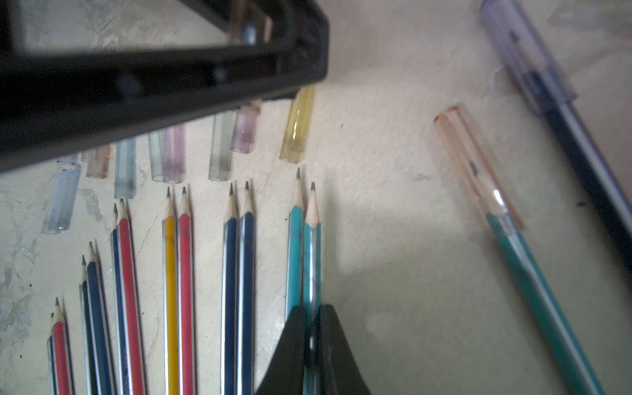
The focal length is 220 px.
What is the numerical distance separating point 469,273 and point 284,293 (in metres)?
0.080

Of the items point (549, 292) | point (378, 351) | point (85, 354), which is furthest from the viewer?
point (85, 354)

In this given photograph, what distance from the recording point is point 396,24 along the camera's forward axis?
4.11 inches

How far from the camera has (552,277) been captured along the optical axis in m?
0.076

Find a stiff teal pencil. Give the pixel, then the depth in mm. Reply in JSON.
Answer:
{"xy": [311, 252], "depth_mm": 104}

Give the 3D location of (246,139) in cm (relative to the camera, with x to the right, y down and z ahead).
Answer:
(-3.7, -3.0, 12.6)

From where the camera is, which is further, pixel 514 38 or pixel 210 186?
pixel 210 186

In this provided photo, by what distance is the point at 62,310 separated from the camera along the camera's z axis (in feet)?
0.581

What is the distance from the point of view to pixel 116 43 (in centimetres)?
18.9

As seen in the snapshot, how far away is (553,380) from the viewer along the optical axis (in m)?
0.074

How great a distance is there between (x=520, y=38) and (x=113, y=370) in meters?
0.275

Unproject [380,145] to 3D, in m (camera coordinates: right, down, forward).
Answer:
(0.031, -0.022, 0.101)

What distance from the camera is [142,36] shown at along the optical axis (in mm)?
177

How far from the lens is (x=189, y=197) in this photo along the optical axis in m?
0.140

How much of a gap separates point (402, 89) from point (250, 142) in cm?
8.1

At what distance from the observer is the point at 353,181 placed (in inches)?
4.08

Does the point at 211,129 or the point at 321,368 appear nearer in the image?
the point at 321,368

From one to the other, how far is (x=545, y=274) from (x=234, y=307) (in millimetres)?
131
